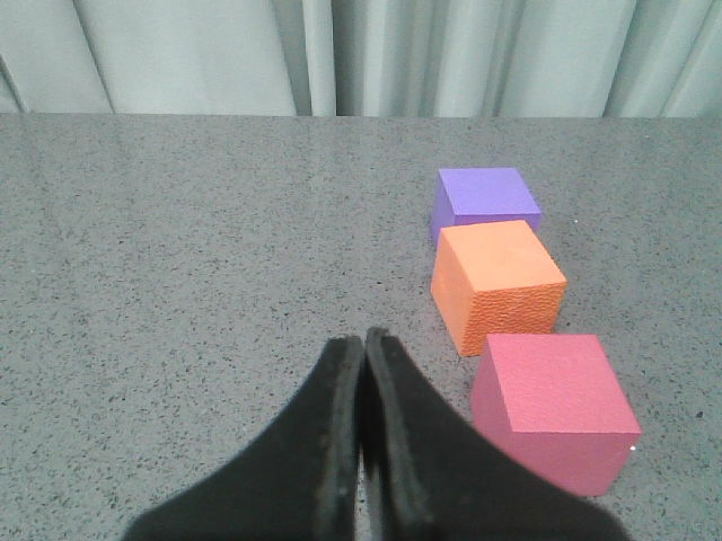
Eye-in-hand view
The surface at x=192, y=373 lies at a distance from the surface at x=300, y=35 of about 39.7 cm.
Looking at the surface at x=302, y=373 and the surface at x=229, y=148, the one further back is the surface at x=229, y=148.
From the viewpoint of this photo, the surface at x=89, y=513 is 27.4 cm away.
As the crow flies, the surface at x=229, y=148 to the surface at x=102, y=153 is 12.1 cm.
Taking depth into account, the surface at x=302, y=373 and the surface at x=631, y=167 are 40.1 cm apart.
The depth of the surface at x=300, y=35 is 59.4 cm.
